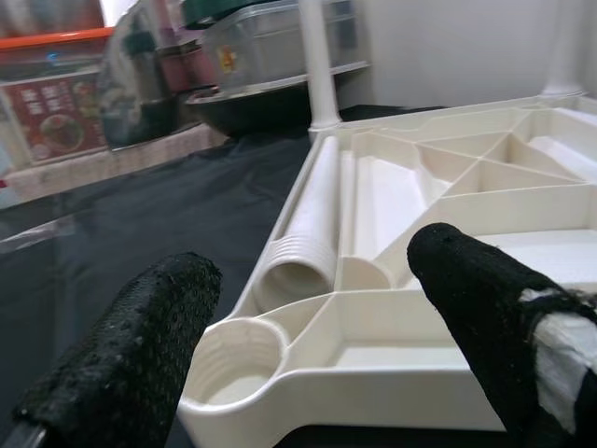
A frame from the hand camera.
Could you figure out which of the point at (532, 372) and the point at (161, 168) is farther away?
point at (161, 168)

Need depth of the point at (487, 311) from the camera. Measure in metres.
0.07

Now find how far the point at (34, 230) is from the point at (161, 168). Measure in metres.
0.22

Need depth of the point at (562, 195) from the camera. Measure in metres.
0.23

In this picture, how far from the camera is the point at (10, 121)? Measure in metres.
0.85

